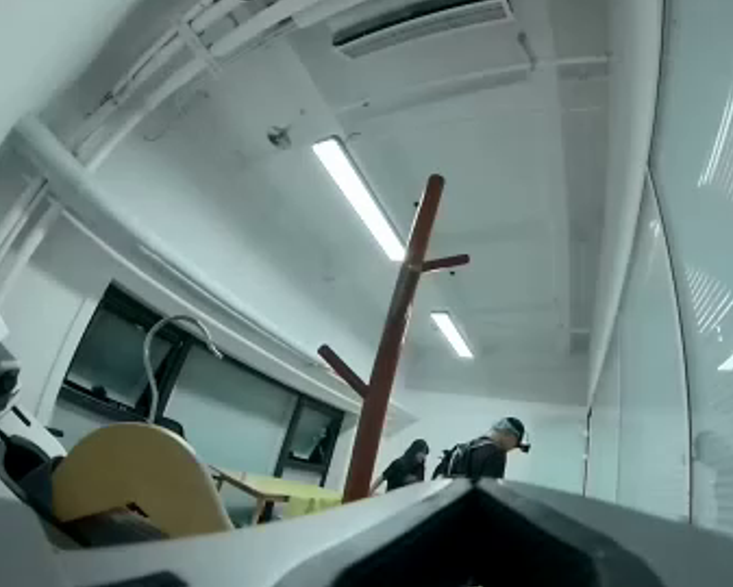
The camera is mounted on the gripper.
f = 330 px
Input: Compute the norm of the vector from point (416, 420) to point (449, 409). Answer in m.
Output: 0.5 meters
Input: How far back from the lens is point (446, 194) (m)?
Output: 2.7 meters
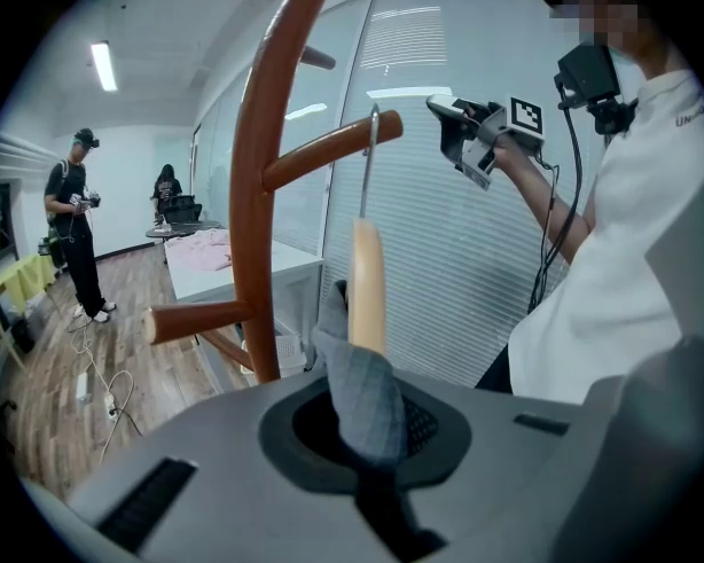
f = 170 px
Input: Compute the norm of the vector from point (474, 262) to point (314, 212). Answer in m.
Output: 0.7 meters
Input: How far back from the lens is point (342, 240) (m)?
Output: 0.7 meters
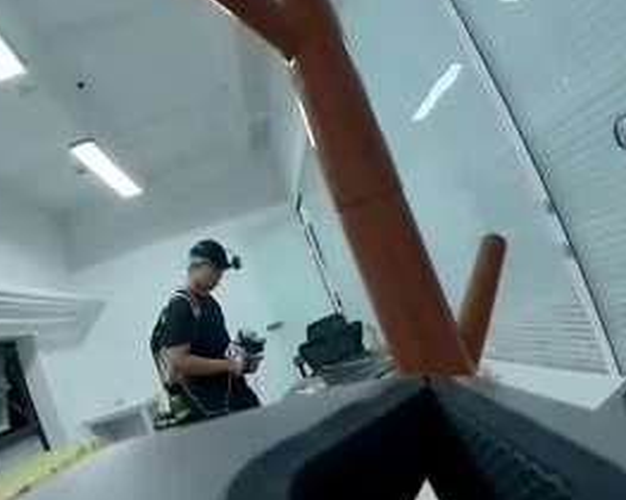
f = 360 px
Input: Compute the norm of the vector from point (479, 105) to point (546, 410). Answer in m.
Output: 0.9 meters
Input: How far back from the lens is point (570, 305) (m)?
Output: 0.7 meters
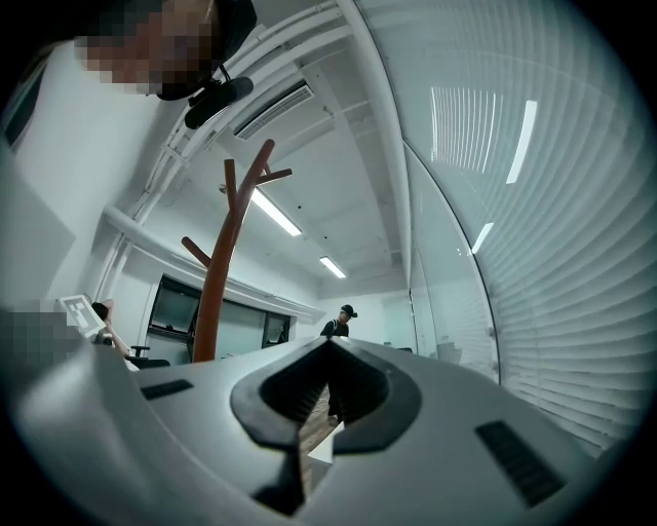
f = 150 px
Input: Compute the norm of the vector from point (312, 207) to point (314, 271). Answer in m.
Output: 2.5 meters
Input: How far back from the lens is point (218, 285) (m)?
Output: 0.2 meters
